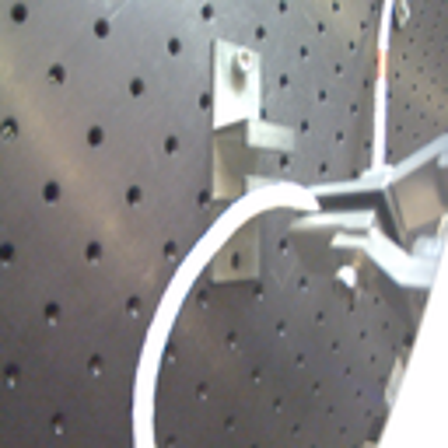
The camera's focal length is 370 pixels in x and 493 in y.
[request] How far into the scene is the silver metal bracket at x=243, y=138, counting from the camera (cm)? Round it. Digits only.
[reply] 15
